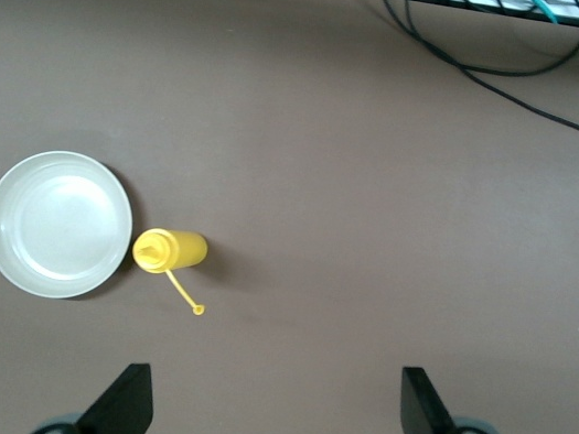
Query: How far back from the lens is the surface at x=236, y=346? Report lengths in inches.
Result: about 23.2 in
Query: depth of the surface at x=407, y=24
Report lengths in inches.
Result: about 23.4 in
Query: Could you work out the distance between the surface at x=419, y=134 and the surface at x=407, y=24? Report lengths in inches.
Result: about 6.2 in
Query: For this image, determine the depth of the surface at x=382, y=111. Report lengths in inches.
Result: about 23.4 in
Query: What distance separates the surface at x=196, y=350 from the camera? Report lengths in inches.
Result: about 23.4 in
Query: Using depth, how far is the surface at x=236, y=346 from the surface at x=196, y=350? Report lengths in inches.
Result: about 2.2 in
